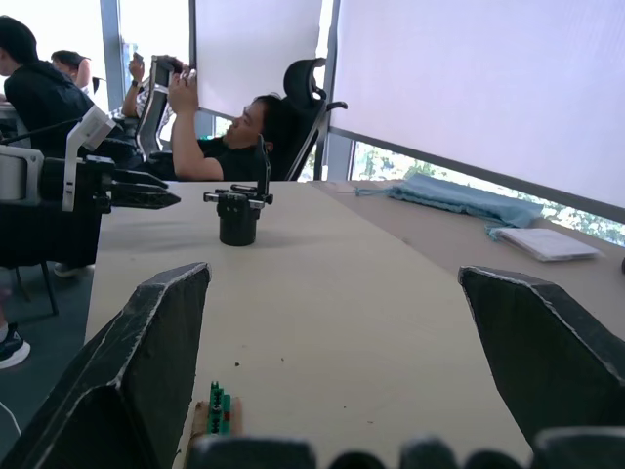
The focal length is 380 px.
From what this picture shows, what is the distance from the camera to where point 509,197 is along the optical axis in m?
0.80

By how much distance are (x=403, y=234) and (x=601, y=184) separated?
1.745 feet

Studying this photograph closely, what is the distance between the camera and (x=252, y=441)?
0.05 metres

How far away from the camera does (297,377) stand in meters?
0.28

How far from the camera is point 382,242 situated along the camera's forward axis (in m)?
0.55

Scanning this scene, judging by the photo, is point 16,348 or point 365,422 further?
point 16,348

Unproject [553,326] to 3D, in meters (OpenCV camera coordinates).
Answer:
(0.044, 0.017, 0.069)

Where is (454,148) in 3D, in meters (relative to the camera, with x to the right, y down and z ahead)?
(0.424, -0.251, 1.153)

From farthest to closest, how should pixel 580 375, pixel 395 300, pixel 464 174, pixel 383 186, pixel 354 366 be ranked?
pixel 464 174 > pixel 383 186 > pixel 395 300 > pixel 354 366 > pixel 580 375

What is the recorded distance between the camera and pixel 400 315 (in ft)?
1.22

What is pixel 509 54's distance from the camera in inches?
39.65

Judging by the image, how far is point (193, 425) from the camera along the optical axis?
228mm

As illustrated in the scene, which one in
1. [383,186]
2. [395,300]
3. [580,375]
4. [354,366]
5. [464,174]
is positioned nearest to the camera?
[580,375]

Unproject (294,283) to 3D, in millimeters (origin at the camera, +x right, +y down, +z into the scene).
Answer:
(-20, 56, 410)

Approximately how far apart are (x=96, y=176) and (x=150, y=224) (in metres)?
0.10

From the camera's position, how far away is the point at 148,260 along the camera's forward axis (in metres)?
0.41

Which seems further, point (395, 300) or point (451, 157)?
point (451, 157)

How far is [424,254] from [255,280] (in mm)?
246

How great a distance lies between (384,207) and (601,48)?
2.033ft

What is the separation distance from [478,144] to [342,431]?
102.9cm

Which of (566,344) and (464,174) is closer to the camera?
(566,344)

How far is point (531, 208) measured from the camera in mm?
741
